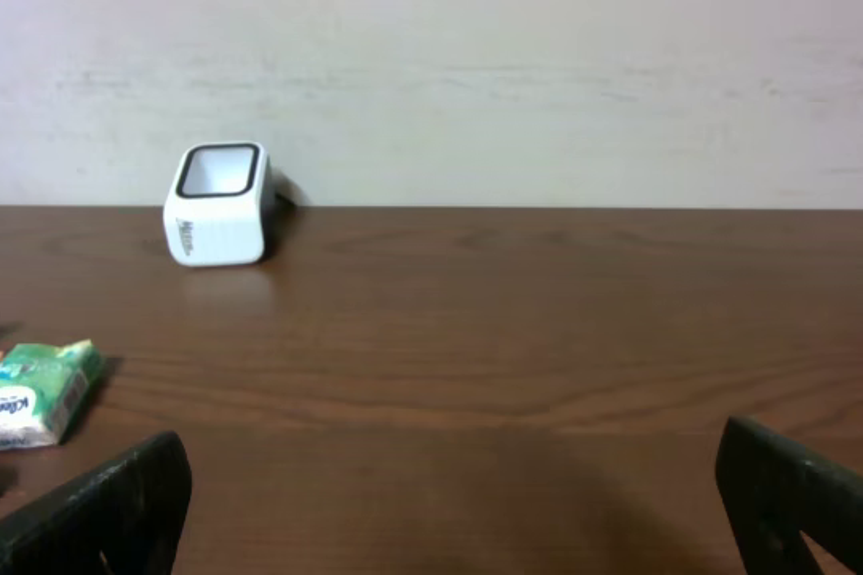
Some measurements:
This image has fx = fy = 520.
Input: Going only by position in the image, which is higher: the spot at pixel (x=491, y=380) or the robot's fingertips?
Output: the spot at pixel (x=491, y=380)
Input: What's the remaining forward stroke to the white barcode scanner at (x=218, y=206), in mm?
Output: approx. 382 mm
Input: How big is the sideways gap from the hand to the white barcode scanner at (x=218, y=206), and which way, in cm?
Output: left: 20.6 cm
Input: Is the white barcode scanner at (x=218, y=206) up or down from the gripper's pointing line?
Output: down
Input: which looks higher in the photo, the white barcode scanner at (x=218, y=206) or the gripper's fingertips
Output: the white barcode scanner at (x=218, y=206)
